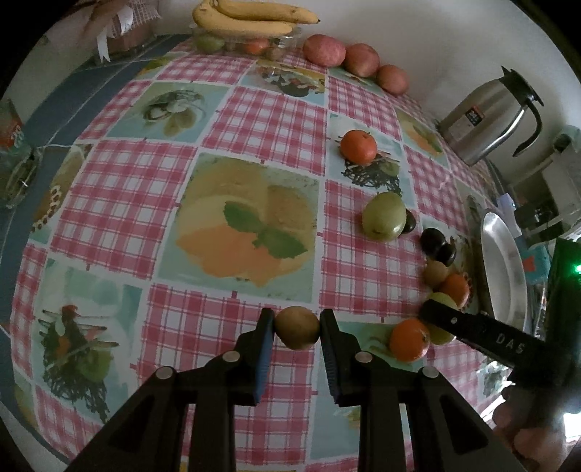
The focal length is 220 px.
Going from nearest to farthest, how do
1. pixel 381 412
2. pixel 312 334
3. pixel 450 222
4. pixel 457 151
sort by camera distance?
pixel 381 412 → pixel 312 334 → pixel 450 222 → pixel 457 151

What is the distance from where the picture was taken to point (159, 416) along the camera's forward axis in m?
0.04

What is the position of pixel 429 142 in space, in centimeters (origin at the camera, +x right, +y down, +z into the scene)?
(24.3, -20.3, 30.9)

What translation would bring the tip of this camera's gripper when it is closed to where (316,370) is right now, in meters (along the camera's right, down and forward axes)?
(0.016, 0.048, 0.015)

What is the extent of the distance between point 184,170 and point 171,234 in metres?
0.06

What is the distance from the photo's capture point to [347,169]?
0.714 ft

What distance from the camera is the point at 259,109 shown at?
0.693ft

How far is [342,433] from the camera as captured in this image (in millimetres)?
129

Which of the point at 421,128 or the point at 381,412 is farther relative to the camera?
the point at 421,128

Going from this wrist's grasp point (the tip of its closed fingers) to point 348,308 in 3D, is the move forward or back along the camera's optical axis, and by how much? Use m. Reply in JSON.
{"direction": "forward", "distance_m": 0.039}

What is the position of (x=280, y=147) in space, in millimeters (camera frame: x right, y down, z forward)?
(-14, -106, 201)

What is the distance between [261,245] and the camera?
0.540 feet

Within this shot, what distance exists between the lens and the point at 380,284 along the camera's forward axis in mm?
185

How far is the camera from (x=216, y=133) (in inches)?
7.30

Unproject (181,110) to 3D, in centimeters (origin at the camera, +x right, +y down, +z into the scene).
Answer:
(-12.3, -15.8, 18.3)

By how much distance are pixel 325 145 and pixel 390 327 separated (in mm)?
195

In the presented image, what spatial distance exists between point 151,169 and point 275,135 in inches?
4.96

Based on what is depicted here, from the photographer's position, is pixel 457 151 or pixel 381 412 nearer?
pixel 381 412

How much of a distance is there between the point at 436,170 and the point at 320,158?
214 millimetres

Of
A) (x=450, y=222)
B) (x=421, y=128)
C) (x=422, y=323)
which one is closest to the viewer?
(x=422, y=323)

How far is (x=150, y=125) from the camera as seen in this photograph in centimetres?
16.6

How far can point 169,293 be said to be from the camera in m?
0.13

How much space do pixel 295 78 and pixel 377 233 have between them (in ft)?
0.86

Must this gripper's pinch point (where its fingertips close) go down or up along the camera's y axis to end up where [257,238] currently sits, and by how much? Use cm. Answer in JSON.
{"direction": "up", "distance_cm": 4.7}

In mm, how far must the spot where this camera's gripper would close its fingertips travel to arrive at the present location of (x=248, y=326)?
36

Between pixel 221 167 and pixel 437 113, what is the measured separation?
0.57 meters
